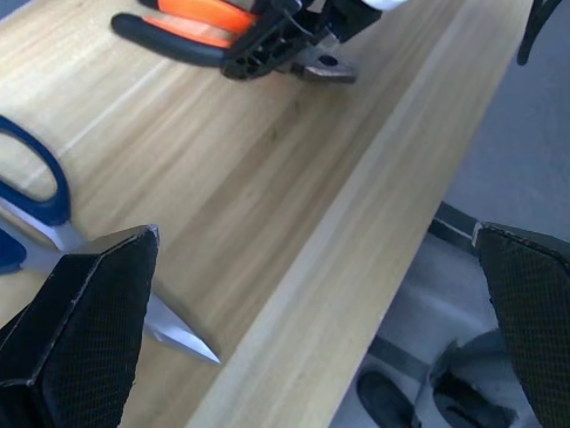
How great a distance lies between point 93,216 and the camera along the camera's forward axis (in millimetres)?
232

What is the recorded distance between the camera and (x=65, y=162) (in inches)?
9.55

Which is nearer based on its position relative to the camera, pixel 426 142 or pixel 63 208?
pixel 63 208

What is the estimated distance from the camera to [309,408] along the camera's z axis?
0.691ft

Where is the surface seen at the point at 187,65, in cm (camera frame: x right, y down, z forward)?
(-6.1, -9.3, 28.5)

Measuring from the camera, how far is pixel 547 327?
0.258 ft

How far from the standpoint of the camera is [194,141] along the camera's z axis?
0.262 m

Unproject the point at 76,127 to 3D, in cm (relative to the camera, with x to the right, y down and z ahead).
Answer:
(-11.6, -4.9, 25.3)

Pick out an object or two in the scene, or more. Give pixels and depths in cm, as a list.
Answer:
- black-handled scissors [7,223]: 21.9 cm

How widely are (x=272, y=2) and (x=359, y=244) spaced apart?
134 millimetres

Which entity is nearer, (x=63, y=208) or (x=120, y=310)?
(x=120, y=310)

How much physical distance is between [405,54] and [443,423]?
43.2 cm

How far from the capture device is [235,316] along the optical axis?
0.224 m

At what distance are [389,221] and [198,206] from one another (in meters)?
0.106

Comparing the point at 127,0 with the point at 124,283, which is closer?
the point at 124,283

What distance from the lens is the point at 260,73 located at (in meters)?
0.276

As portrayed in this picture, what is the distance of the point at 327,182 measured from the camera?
0.265 meters
